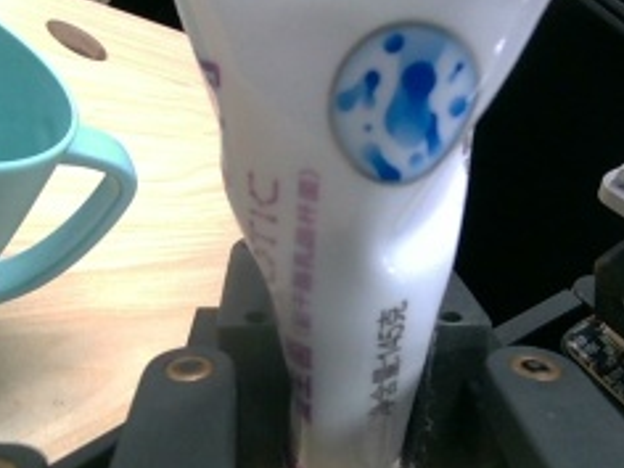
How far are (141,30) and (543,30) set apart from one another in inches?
33.05

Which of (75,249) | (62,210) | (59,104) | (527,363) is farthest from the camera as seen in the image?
(62,210)

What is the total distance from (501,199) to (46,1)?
3.038ft

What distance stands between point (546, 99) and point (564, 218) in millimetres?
226

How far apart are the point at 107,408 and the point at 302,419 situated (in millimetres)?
163

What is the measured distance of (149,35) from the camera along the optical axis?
1.790 ft

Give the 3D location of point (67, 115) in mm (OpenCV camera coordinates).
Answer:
(-68, -33, 156)

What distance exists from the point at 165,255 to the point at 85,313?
7.5 centimetres

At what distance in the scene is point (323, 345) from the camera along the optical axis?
0.228 ft

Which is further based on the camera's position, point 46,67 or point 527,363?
point 46,67

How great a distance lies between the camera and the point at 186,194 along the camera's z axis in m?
0.38

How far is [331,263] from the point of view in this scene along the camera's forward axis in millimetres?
62

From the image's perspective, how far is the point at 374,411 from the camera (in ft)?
0.25

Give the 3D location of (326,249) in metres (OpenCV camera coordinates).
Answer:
(0.001, 0.002, 0.061)

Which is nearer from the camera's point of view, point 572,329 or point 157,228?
point 572,329

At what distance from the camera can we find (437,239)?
65 mm

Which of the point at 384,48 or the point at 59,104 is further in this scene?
the point at 59,104

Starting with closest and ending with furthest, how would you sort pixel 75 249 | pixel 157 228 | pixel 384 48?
pixel 384 48
pixel 75 249
pixel 157 228

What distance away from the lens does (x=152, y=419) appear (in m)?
0.06

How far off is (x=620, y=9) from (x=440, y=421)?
3.890ft

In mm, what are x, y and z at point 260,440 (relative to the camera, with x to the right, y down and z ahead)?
(-7, 29, 81)

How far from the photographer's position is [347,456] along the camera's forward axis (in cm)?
7.8

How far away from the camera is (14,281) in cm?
18.9
